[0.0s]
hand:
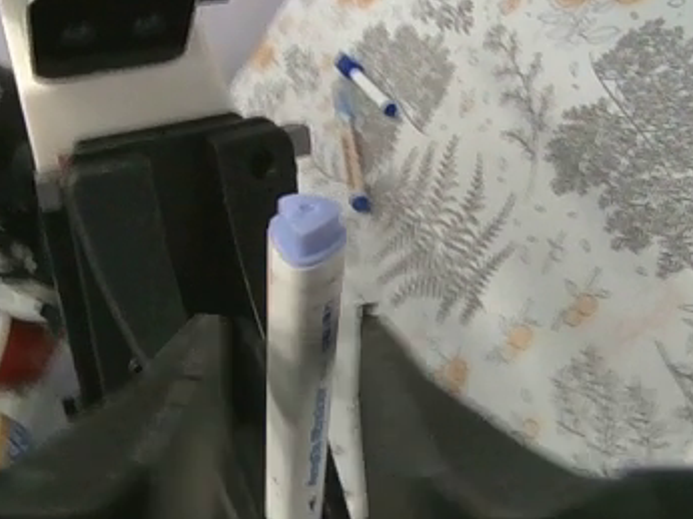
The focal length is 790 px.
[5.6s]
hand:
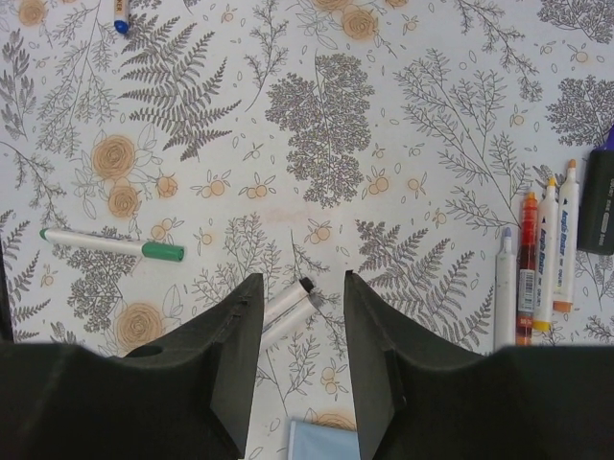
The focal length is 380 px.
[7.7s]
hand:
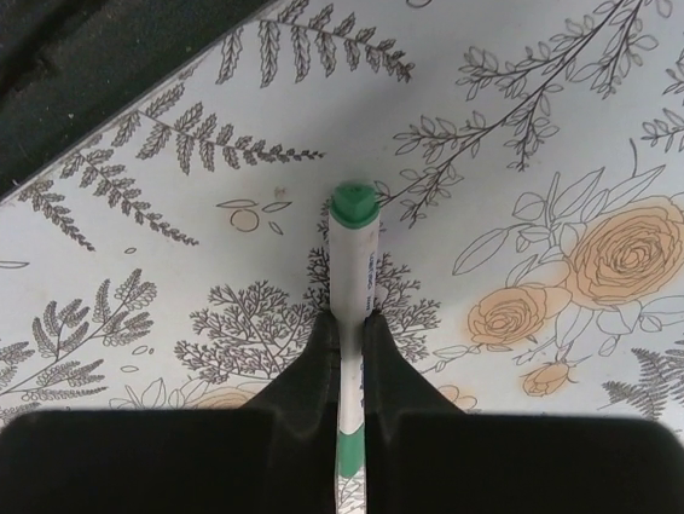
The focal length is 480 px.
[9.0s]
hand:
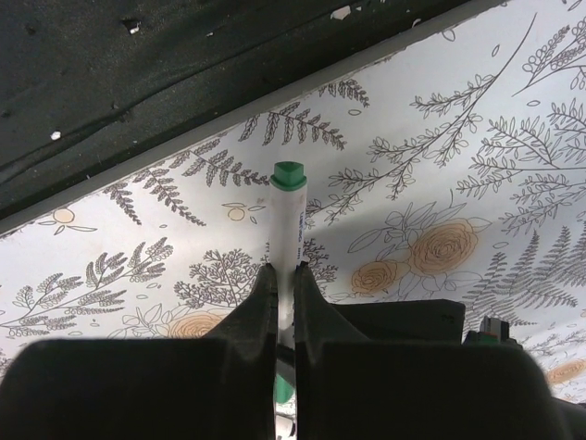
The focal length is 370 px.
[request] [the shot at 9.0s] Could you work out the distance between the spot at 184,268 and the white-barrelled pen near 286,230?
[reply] 3.1 inches
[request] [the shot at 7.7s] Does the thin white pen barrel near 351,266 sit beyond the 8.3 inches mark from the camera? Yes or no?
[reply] no
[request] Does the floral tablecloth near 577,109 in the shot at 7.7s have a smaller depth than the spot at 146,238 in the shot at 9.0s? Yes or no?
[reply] yes
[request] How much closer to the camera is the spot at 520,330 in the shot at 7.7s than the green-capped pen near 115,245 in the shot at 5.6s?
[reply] 5.7 inches
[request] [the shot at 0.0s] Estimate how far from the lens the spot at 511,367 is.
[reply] 14.4 inches
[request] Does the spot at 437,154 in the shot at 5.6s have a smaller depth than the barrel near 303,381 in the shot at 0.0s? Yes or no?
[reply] no
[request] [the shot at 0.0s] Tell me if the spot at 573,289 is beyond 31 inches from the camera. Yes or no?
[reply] no
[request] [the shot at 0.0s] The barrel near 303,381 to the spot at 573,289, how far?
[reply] 9.2 inches
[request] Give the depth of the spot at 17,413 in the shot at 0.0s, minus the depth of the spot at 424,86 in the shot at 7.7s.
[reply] 39.5 inches
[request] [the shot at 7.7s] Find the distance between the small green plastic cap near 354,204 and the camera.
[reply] 4.7 inches
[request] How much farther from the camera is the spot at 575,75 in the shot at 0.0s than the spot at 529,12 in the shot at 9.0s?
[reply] 10.4 inches
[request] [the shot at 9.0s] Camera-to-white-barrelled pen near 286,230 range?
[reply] 5.0 inches
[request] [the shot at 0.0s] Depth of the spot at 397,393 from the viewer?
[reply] 4.1 inches
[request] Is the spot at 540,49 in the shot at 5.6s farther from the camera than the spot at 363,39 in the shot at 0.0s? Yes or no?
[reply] no
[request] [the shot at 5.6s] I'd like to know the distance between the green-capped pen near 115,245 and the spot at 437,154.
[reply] 10.5 inches
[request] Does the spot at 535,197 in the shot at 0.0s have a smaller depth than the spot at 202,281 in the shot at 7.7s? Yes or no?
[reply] no
